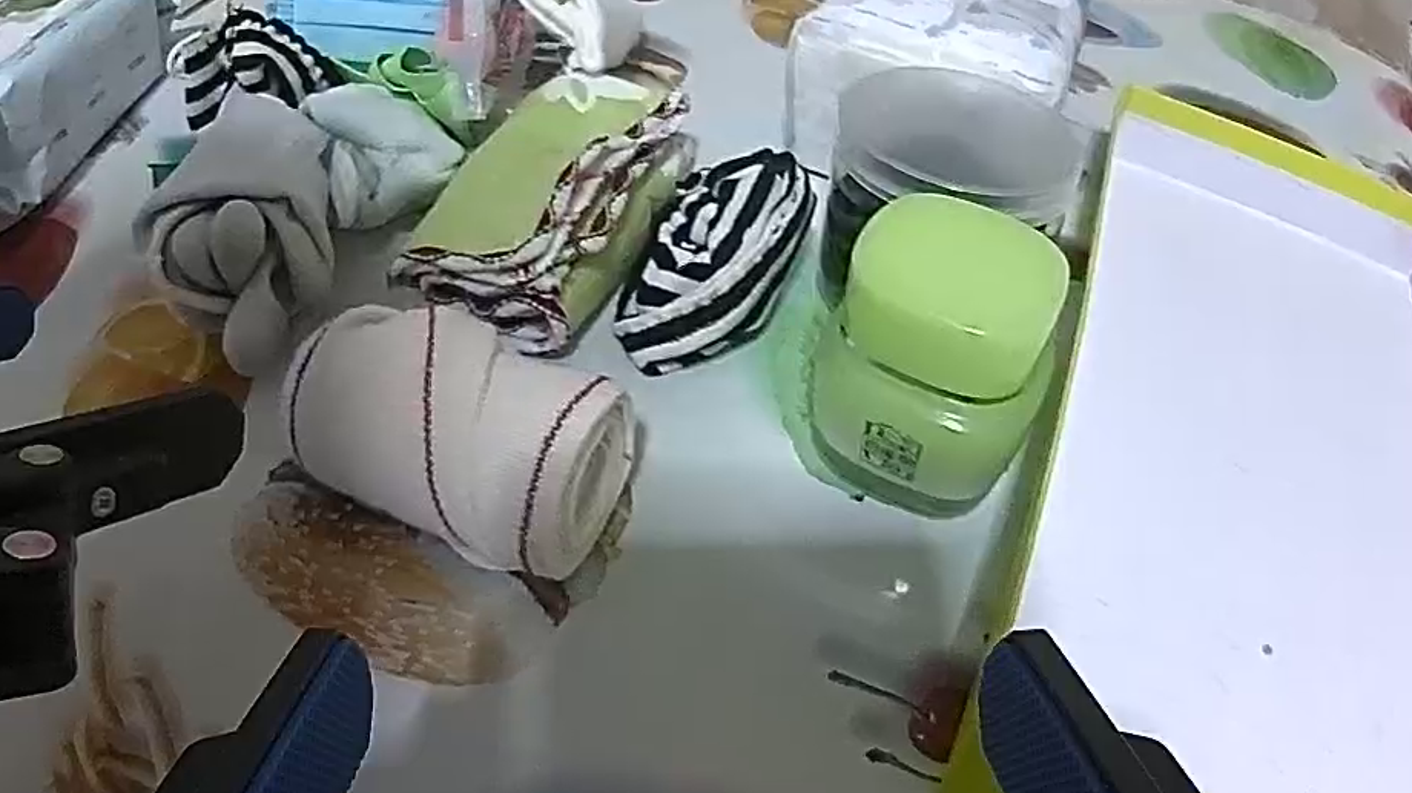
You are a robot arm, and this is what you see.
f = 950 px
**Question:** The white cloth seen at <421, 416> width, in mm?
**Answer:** 44 mm

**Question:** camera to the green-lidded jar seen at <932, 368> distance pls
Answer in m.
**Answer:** 0.191 m

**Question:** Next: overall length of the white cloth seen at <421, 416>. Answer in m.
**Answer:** 0.078 m

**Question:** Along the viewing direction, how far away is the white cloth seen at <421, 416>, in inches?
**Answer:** 7.4 in

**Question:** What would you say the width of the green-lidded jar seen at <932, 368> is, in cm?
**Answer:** 5.0 cm

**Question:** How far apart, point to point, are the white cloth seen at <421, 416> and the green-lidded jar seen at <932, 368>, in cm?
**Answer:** 10.6 cm

